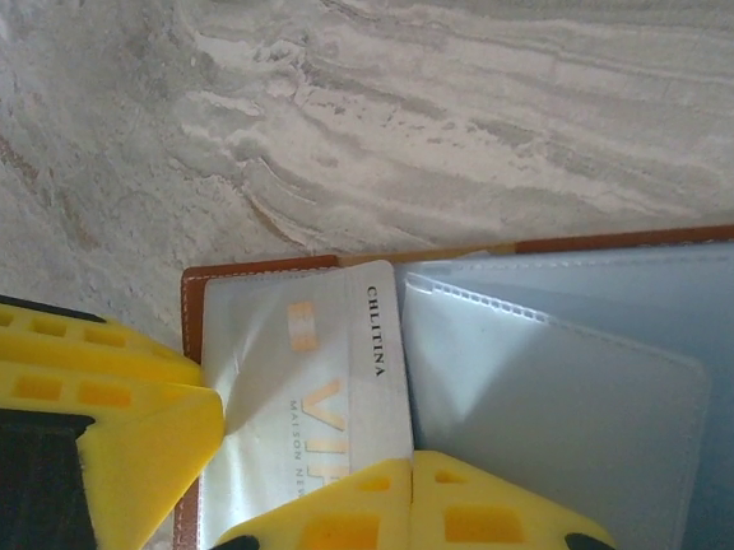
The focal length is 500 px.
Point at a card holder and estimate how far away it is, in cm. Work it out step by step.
Location: (586, 416)
Edge pixels: (412, 394), (692, 483)
Apparent span = sqrt((692 - 412)**2 + (483 - 394)**2) = 294 px
True span ~ 4.8 cm
Depth = focal length * true span / apparent span = 500 * 4.8 / 294 = 8.2 cm
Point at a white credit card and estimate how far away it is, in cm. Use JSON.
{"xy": [303, 353], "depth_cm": 11.3}
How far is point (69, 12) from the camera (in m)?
0.183
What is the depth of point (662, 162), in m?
0.084
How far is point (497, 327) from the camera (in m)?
0.088
